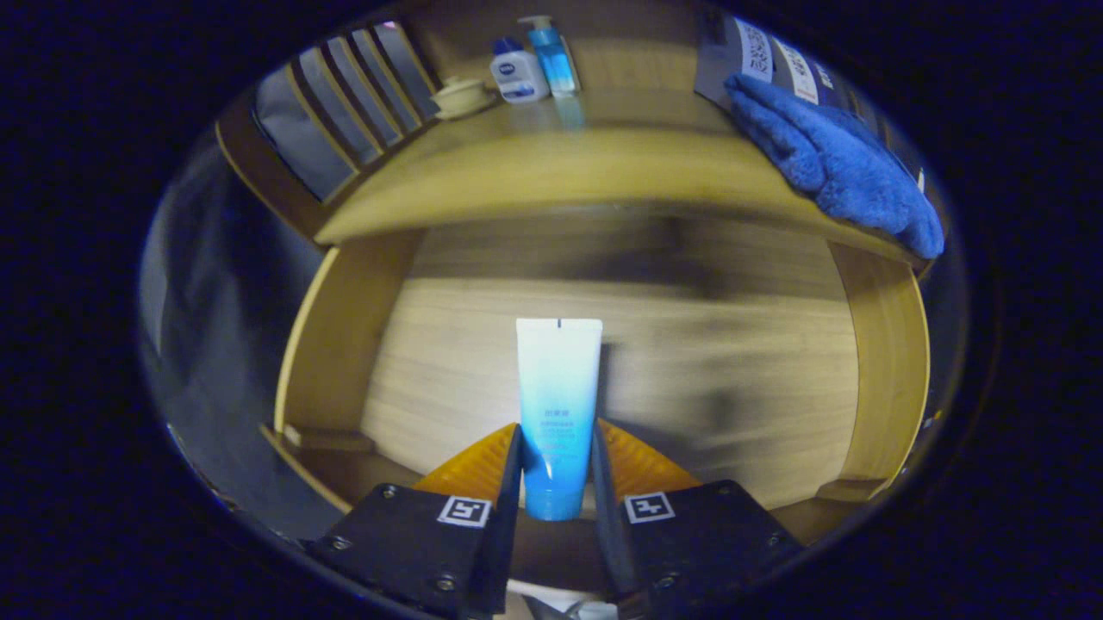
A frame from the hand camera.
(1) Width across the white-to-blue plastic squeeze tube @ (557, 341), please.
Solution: Around 3.5 centimetres across.
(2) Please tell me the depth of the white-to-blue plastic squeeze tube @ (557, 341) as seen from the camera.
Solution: That's 12.6 centimetres.
